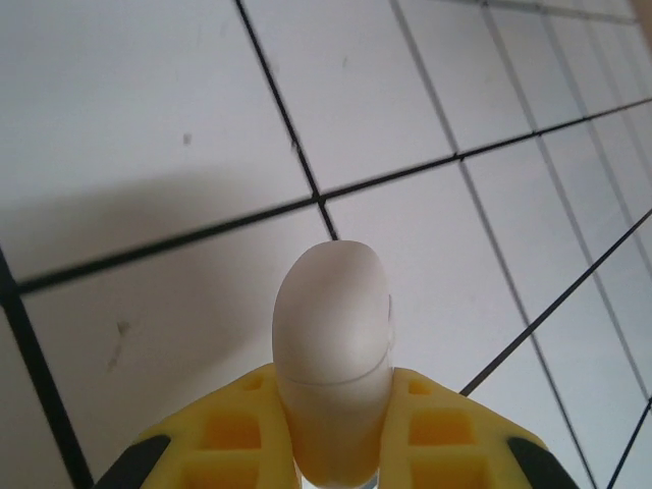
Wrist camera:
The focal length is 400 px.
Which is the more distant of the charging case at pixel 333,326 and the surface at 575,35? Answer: The surface at 575,35.
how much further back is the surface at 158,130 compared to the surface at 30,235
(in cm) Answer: 2.5cm.
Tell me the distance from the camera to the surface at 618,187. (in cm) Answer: 33.9cm.
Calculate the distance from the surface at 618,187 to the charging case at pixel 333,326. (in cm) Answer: 37.5cm.
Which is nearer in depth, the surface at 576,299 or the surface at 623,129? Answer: The surface at 576,299.
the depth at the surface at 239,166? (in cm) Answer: 14.0cm.
